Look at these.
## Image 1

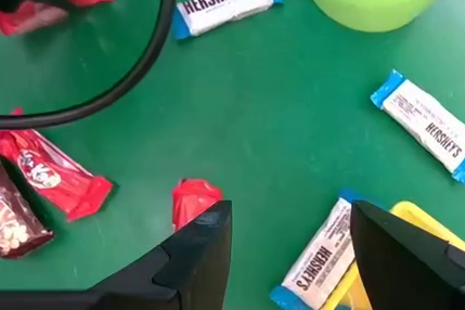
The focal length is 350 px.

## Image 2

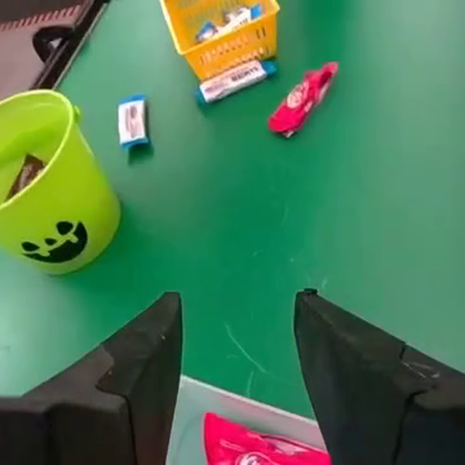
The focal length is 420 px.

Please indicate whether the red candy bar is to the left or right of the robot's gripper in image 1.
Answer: Left.
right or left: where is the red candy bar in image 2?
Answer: Right.
